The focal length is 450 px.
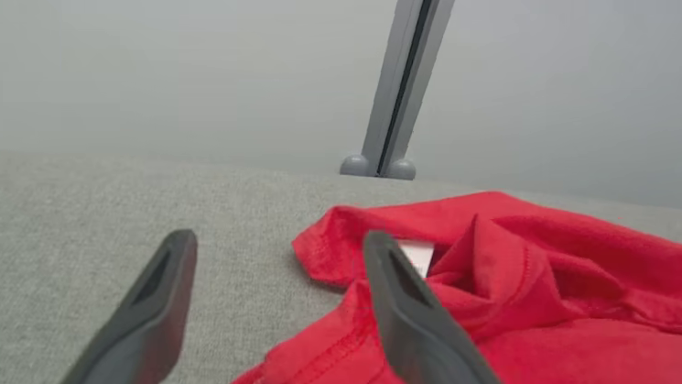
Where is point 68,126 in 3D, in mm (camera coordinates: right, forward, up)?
(-381, 590, 93)

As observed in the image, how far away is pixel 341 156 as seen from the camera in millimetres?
663

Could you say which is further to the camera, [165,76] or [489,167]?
[489,167]

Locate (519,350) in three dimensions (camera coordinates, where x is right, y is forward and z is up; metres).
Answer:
(0.072, 0.187, -0.064)

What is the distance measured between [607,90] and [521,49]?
0.143 meters

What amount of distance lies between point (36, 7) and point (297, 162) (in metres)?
0.383

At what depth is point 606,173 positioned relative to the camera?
2.347 ft

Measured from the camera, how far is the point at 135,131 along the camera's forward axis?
60.6 centimetres

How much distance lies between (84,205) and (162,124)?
35.4cm

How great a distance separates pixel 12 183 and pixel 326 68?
39.7 cm

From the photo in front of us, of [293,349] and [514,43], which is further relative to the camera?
[514,43]

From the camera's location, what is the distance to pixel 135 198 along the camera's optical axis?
0.960ft

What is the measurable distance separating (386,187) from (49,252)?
0.242 meters

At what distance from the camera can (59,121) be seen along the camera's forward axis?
0.586 metres

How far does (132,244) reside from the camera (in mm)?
248

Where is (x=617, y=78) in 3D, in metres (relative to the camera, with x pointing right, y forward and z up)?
(0.364, 0.630, 0.151)

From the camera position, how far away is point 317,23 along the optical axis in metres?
0.556

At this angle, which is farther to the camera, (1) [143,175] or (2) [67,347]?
(1) [143,175]

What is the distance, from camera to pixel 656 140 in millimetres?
688

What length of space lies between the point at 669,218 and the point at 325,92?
1.296ft

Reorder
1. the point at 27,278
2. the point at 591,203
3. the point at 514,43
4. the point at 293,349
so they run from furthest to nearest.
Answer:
1. the point at 514,43
2. the point at 591,203
3. the point at 27,278
4. the point at 293,349

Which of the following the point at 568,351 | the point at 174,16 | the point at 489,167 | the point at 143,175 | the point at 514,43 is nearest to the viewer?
the point at 568,351

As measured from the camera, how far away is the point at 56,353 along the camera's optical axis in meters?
0.178
